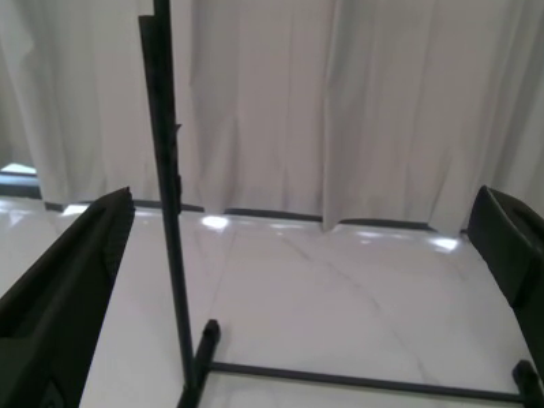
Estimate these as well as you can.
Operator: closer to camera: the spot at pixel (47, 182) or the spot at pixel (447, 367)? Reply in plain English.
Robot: Closer: the spot at pixel (447, 367)
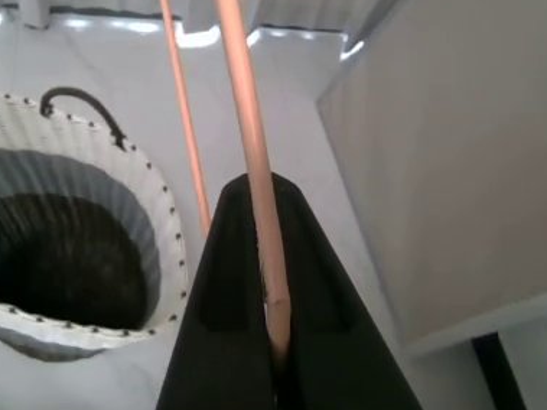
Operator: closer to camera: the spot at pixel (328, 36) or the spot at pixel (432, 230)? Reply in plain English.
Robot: Closer: the spot at pixel (432, 230)
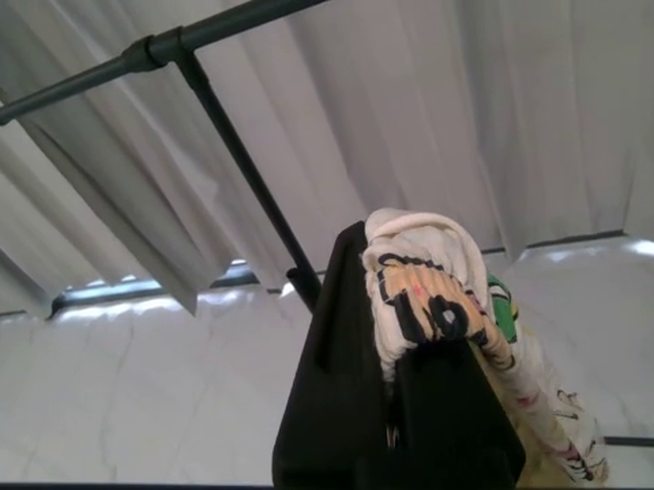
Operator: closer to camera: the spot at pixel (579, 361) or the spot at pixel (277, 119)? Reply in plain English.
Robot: Closer: the spot at pixel (579, 361)
